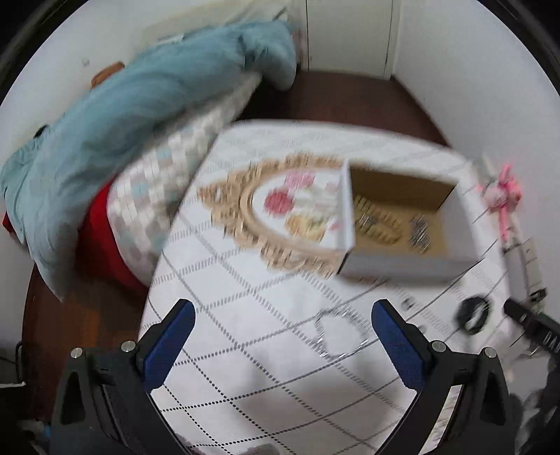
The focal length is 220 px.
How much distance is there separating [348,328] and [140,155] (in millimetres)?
458

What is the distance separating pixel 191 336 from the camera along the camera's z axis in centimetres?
22.3

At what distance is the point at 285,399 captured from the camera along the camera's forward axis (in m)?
0.185

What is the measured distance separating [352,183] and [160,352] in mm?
275

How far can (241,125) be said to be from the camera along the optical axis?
420 mm

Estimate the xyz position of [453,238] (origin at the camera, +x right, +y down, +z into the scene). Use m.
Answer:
(0.246, 0.001, 0.236)

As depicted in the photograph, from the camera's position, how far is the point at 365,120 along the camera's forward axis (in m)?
1.144

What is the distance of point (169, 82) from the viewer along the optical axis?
1.024ft

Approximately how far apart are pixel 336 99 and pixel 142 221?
5.050 feet

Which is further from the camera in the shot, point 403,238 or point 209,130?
point 209,130

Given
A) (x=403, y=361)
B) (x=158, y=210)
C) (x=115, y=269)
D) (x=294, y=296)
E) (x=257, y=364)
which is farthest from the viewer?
(x=115, y=269)

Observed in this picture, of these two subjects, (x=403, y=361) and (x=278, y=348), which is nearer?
(x=403, y=361)

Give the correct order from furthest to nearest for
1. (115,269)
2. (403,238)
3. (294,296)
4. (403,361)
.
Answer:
1. (115,269)
2. (403,238)
3. (294,296)
4. (403,361)

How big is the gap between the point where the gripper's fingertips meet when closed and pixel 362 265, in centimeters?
11.9

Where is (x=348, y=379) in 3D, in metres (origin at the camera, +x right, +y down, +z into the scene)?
(0.073, 0.156, 0.191)

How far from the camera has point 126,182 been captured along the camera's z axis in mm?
300

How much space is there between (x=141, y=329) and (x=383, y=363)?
0.309m

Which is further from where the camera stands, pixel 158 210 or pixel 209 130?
pixel 209 130

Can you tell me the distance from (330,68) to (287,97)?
35.31 inches

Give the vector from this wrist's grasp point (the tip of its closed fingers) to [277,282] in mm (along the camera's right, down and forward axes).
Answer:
(-5, 19, 121)

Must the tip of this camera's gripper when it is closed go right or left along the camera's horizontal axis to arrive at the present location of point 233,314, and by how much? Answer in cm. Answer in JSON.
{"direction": "left", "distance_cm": 5.7}

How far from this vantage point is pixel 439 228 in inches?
10.54

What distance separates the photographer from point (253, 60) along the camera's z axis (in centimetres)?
56.0

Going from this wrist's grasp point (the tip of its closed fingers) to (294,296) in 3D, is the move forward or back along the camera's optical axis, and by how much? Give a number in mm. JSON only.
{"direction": "forward", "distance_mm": 112}

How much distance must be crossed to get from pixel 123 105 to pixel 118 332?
81.8cm

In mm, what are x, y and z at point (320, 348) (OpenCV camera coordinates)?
(42, 121, 211)

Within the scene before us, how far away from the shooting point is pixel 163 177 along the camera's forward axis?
33.6 centimetres
